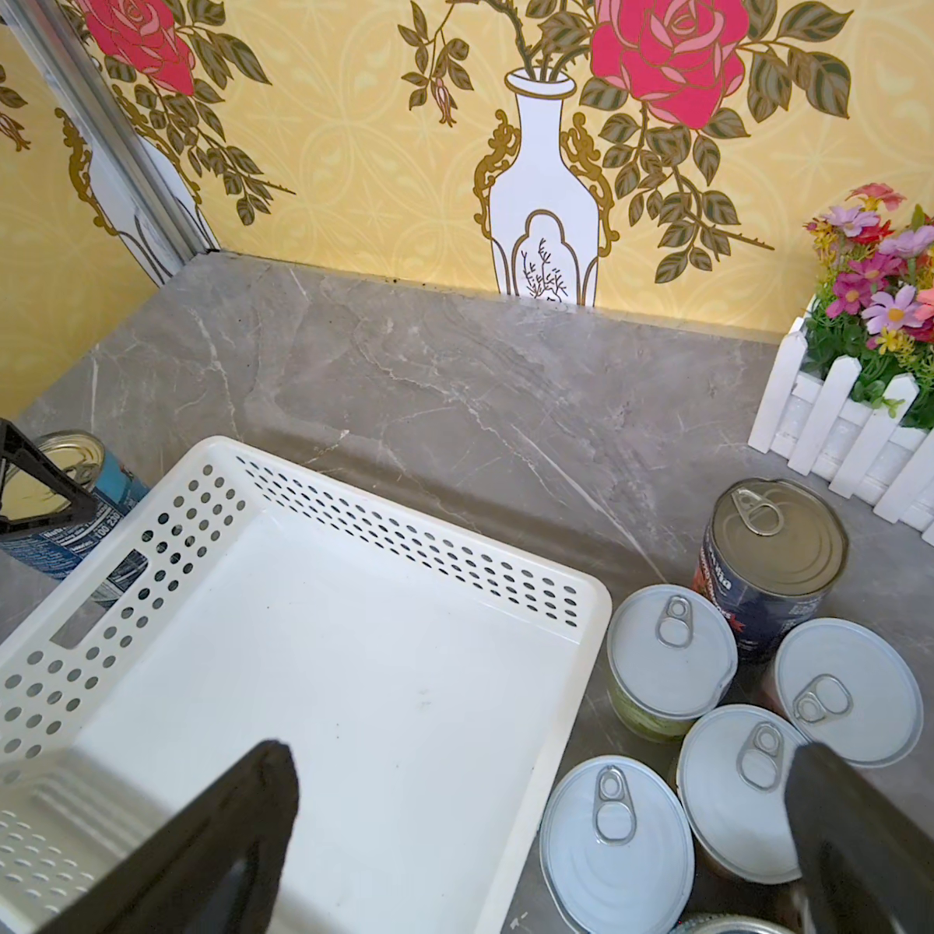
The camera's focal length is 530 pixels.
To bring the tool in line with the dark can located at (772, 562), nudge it right.
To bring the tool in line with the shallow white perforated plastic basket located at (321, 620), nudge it left.
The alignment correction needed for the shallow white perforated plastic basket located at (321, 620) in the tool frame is 16.3 cm left and 18.7 cm down.
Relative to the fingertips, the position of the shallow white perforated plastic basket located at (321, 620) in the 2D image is higher.
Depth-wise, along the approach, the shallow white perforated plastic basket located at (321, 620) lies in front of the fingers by 24.8 cm.
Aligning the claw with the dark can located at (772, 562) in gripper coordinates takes 13.0 cm right and 8.2 cm down.
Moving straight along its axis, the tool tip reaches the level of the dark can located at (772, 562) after 17.5 cm.
